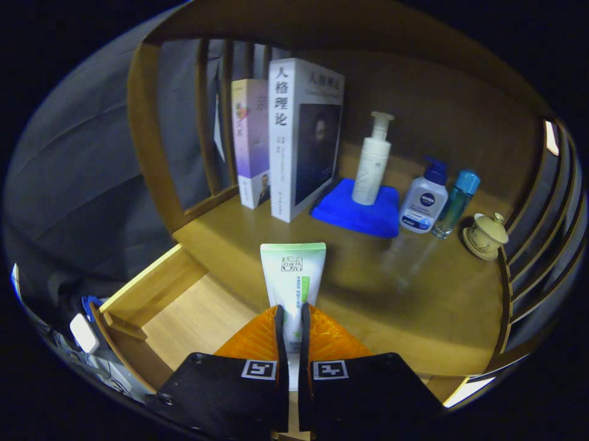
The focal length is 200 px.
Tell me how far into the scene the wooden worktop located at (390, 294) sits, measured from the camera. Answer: about 20.1cm
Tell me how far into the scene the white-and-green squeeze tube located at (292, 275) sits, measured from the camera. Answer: about 14.0cm
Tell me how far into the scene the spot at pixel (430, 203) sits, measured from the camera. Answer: about 23.7cm
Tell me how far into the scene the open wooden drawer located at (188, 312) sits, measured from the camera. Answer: about 26.8cm
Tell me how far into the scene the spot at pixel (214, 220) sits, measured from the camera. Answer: about 30.9cm
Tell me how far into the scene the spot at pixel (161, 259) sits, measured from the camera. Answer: about 24.9cm
